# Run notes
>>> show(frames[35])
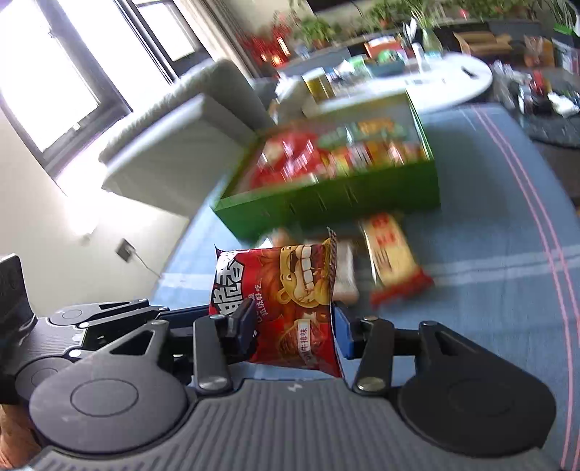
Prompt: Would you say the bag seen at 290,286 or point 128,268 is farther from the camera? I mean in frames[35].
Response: Point 128,268

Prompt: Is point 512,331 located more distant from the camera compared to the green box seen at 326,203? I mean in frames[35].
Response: No

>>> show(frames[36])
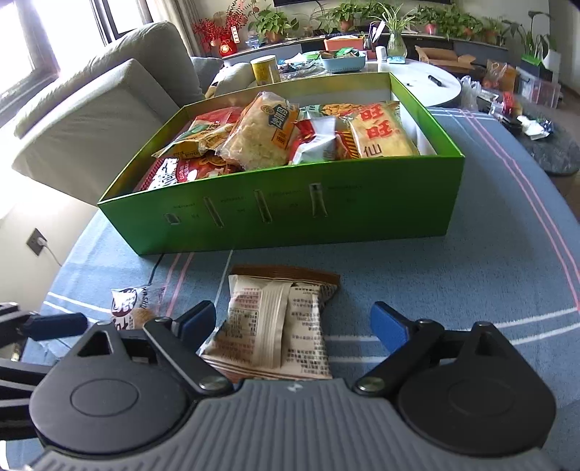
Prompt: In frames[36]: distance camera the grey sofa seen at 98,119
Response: 39.5 cm

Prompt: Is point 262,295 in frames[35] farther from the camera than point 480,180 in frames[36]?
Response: No

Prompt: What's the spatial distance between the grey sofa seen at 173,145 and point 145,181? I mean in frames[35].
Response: 22.9 cm

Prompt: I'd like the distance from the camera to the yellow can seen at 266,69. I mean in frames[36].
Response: 74.5 cm

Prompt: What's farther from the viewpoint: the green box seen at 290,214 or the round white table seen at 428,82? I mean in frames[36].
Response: The round white table

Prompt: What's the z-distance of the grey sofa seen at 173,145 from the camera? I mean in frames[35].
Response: 60.7 cm

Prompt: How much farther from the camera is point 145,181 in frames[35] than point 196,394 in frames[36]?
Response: 70.0 cm

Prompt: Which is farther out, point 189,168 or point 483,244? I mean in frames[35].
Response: Point 189,168

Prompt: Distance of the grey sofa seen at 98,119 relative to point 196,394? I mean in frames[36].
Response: 57.5 cm

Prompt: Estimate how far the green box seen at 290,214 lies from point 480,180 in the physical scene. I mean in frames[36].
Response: 19.0 cm

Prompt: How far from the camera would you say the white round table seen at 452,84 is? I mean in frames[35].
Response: 62.7 cm

